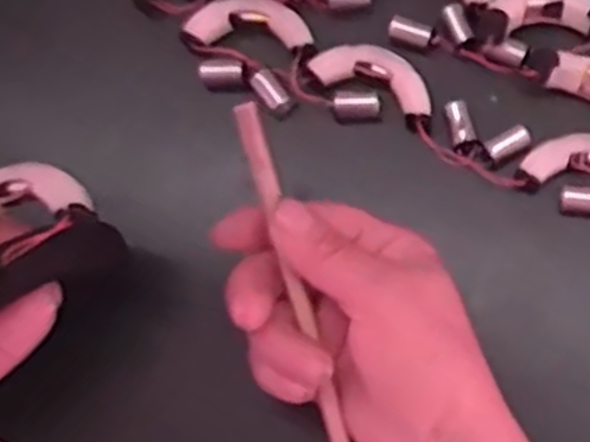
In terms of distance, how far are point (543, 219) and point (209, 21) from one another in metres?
0.173

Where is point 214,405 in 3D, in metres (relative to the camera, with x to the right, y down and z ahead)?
(-0.033, 0.080, 0.425)

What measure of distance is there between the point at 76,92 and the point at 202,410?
370 mm

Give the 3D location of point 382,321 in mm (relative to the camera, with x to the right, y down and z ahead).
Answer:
(32, 35, 325)

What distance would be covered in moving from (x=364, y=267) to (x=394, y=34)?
0.405 ft

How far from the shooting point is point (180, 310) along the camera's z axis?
441 millimetres

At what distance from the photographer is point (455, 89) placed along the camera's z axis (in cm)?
39.5

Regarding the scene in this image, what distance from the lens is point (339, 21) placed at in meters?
0.417

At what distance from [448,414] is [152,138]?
0.527m

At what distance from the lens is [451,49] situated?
406 mm

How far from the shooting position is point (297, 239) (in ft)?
1.111

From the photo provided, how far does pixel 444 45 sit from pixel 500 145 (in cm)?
5.7

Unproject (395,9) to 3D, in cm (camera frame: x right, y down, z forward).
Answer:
(4.6, -9.7, 41.3)

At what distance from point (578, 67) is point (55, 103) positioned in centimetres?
43.7

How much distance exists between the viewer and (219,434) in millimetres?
421

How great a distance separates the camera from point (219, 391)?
426 mm

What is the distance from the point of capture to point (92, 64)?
2.364 feet

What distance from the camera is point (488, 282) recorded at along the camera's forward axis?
389 mm
